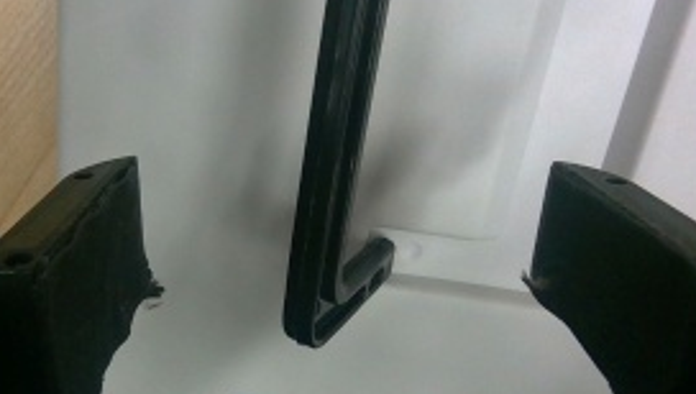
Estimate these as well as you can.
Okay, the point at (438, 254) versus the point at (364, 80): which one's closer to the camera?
point at (364, 80)
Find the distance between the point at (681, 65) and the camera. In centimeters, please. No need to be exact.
14
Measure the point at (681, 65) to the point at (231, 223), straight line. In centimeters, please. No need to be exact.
12
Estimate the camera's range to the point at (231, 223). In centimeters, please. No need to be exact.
15
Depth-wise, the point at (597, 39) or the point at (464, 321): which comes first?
point at (597, 39)
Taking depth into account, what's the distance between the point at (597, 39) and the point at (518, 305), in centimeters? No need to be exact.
7
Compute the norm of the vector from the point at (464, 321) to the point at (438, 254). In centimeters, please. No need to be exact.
2
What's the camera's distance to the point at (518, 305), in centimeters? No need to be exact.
16
